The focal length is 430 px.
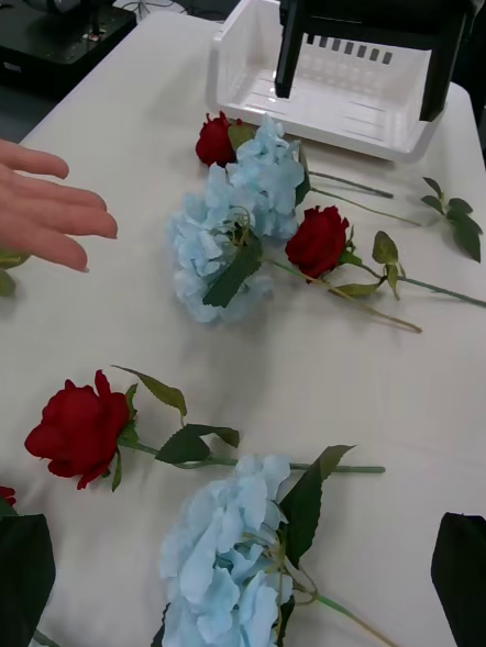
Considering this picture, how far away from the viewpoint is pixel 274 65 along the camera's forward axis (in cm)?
84.0

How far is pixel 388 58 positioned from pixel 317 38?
0.140 meters

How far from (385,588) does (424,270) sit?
38.6cm

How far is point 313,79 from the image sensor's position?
2.744ft

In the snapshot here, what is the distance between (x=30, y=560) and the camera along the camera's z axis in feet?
0.304

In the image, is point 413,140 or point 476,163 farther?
point 476,163

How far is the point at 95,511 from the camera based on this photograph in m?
0.361

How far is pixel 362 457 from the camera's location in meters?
0.418

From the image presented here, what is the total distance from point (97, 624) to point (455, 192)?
72.9 centimetres

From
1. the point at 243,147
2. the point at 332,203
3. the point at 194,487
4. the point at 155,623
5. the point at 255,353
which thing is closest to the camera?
the point at 155,623

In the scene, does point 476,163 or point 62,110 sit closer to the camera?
point 62,110

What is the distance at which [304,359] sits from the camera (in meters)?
0.472

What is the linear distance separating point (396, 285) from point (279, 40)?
595 mm

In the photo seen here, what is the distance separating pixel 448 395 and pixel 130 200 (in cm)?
46.2

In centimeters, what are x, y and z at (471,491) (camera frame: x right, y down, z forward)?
(21.9, 16.2, 41.3)

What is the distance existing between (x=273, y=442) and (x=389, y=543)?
0.132 meters

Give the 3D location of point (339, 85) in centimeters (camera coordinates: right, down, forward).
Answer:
(19.0, -47.4, 83.7)

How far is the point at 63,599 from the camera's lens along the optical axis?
1.066ft

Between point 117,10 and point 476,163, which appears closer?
point 476,163

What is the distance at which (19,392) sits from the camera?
0.409 meters

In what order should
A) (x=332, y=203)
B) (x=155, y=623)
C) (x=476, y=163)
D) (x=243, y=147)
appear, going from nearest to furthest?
(x=155, y=623) < (x=243, y=147) < (x=332, y=203) < (x=476, y=163)

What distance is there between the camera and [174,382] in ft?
1.431

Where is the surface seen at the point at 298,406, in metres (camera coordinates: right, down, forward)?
(0.056, 0.085, 0.439)
